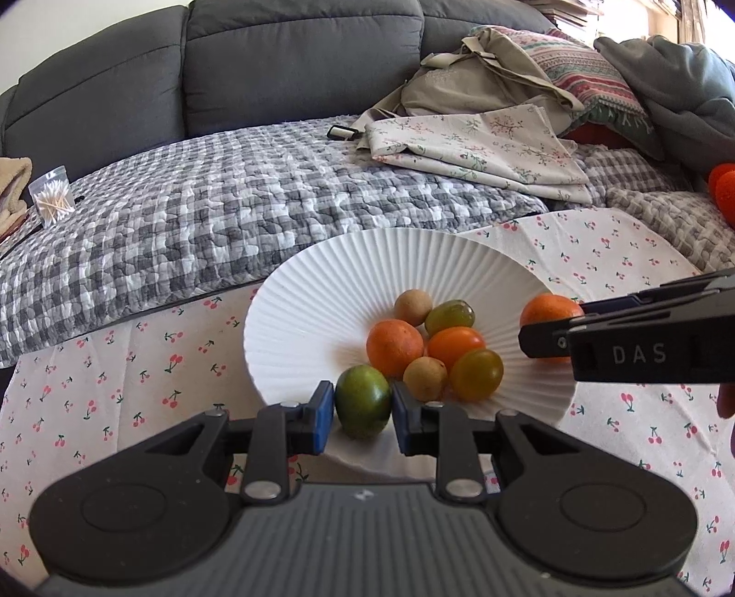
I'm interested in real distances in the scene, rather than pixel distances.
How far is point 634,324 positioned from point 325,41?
2.702ft

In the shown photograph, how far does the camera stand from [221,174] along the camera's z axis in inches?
14.49

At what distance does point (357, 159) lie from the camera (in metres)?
0.396

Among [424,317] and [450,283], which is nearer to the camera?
[424,317]

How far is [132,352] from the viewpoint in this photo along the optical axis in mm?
250

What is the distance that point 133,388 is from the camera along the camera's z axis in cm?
22.3

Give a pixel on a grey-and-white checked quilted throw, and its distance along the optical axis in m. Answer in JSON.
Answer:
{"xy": [183, 220], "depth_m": 0.304}

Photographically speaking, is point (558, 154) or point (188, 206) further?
point (558, 154)

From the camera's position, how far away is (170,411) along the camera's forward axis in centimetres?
21.0

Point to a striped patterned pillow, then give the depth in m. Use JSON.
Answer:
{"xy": [592, 74], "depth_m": 0.439}

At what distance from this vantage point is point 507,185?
1.226ft

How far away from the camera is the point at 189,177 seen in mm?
377

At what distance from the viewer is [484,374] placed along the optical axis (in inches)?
7.13

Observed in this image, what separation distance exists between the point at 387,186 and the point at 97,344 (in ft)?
1.127

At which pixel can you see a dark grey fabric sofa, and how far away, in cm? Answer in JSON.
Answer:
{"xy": [257, 60], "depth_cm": 59.4}

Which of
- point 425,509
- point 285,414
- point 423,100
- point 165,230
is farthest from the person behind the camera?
point 423,100

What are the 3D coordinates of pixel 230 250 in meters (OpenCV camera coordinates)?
(-0.123, -0.054, 0.299)

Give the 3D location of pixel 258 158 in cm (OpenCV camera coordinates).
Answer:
(-14.0, -20.2, 41.5)

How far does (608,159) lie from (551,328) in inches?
20.35

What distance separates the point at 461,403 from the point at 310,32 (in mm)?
821
